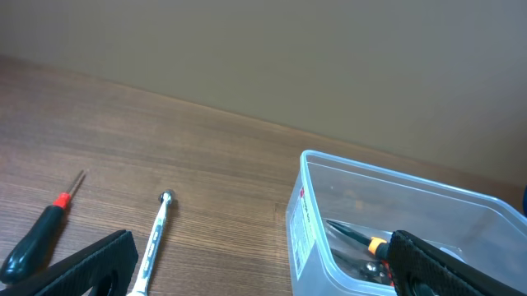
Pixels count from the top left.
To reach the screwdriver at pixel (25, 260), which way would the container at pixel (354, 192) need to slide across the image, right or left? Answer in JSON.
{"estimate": "left"}
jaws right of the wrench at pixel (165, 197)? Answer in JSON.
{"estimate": true}
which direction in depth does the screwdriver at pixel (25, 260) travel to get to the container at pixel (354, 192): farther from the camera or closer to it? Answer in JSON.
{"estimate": "farther"}
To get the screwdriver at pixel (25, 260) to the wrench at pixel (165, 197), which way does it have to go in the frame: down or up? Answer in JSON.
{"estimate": "up"}
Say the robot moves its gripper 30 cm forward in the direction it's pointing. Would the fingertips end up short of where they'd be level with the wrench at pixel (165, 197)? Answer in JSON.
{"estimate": false}
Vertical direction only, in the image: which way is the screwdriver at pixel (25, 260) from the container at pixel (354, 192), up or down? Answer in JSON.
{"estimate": "down"}
